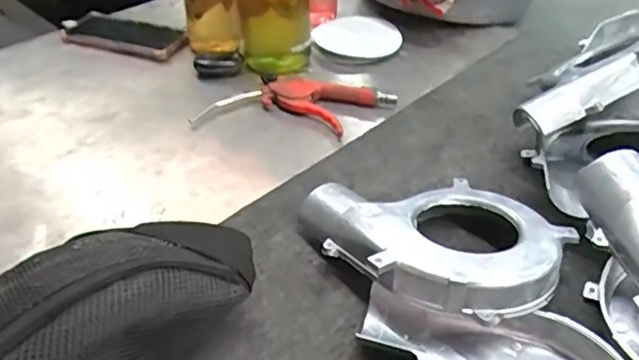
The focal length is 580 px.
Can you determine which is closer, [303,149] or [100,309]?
[100,309]

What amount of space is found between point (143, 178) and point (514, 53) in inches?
19.64

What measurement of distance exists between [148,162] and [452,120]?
334 millimetres

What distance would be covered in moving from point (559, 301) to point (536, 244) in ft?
0.173

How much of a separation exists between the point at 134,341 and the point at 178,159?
0.278m

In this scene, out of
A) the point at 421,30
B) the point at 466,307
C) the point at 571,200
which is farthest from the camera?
the point at 421,30

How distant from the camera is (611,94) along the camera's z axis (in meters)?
0.541

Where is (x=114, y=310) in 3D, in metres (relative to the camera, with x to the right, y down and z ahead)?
(-0.126, 0.080, 0.355)

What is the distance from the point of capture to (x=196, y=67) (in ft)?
2.377

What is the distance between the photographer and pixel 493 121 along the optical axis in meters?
0.650

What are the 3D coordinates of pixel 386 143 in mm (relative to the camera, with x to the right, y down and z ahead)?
(71, -39, 615)

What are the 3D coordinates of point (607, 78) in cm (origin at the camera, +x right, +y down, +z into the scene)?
(26.8, -9.4, 53.8)

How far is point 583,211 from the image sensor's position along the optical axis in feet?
1.562

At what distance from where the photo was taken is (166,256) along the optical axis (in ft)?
1.269

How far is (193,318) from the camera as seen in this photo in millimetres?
387

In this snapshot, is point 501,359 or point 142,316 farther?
point 501,359

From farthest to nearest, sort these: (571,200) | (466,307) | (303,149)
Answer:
(303,149), (571,200), (466,307)

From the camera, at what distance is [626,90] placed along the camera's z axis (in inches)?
21.30

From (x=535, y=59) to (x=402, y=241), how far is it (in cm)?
43.5

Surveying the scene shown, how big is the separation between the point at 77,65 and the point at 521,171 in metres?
0.553

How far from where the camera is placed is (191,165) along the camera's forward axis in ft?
1.987

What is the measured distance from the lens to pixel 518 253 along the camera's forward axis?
0.425 m
